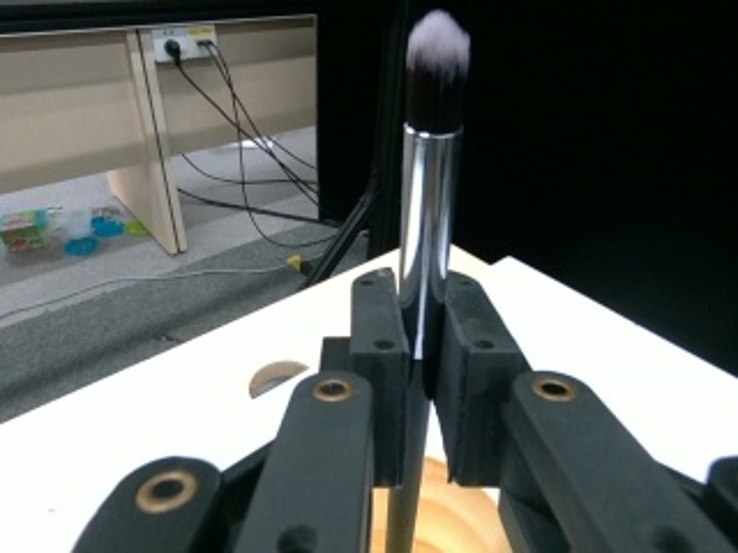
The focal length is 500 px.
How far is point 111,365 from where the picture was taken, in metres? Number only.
1.25
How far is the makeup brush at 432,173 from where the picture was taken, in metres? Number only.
0.08
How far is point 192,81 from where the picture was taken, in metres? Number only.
1.39
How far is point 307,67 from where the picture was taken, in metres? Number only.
1.61
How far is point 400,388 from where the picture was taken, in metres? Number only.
0.08
